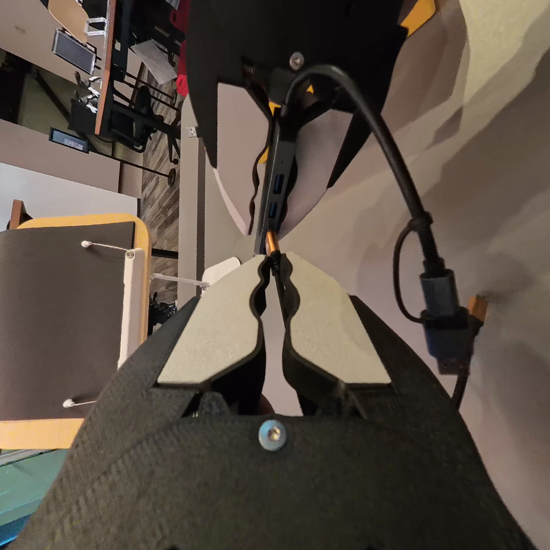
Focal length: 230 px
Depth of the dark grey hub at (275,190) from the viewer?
About 13.5cm

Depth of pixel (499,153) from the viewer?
About 17.7cm

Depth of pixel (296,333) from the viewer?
About 7.8cm

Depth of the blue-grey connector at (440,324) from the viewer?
About 9.6cm

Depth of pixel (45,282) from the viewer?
About 35.9cm

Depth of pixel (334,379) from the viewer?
About 6.4cm

